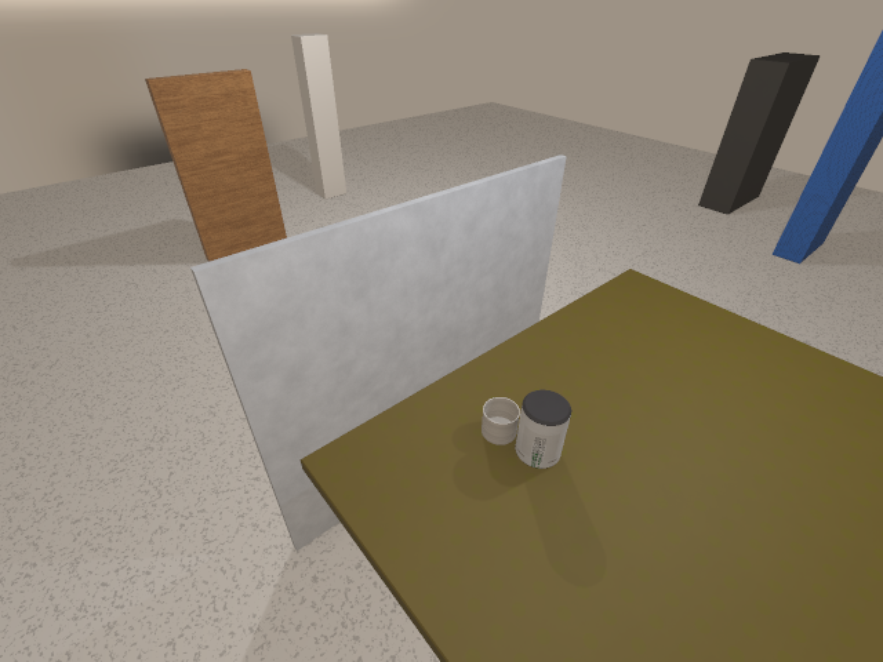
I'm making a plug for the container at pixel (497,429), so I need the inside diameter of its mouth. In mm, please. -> 58 mm
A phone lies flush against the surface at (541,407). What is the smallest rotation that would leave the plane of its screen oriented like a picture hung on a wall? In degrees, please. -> 90°
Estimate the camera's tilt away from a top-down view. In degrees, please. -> 53°
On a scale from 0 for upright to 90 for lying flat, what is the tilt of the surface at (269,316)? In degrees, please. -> 0°
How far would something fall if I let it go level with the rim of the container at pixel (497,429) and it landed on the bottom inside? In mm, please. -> 48 mm
